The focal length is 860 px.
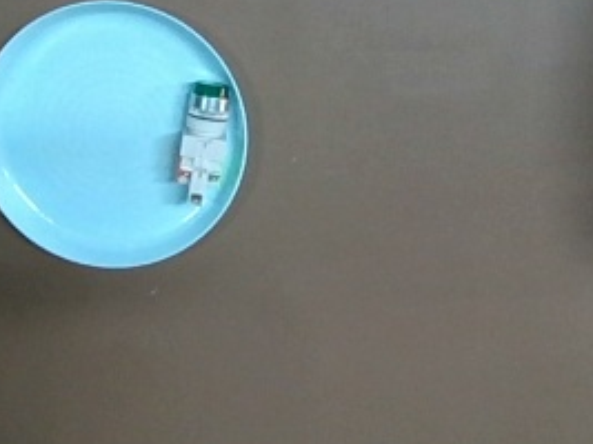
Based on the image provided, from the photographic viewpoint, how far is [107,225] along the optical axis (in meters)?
0.60

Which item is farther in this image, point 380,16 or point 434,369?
point 434,369

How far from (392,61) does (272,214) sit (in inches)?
5.37

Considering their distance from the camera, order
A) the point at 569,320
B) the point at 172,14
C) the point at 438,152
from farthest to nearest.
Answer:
1. the point at 569,320
2. the point at 438,152
3. the point at 172,14

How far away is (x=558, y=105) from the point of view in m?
0.61

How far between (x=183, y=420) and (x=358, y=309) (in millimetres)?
158

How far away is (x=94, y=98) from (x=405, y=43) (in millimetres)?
216

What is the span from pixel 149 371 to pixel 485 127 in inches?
11.89

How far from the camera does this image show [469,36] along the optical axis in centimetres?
58.9

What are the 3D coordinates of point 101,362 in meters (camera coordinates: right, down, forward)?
(-0.145, 0.104, 0.640)

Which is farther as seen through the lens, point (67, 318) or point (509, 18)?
point (67, 318)

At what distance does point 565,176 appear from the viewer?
0.62 metres

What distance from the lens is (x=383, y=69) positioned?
59.2 cm

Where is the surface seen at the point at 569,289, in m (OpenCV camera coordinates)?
(0.200, 0.049, 0.648)

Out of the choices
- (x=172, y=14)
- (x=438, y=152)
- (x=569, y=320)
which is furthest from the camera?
(x=569, y=320)

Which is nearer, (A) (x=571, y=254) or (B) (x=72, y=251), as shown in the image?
(B) (x=72, y=251)

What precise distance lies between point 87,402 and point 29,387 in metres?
0.04

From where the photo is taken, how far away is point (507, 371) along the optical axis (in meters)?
0.67

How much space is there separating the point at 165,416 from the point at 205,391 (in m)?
0.04

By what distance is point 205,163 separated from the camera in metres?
0.56

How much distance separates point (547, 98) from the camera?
606 mm

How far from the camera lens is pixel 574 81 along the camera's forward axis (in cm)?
60.3

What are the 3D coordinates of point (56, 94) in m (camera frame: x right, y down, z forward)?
(-0.164, -0.087, 0.576)
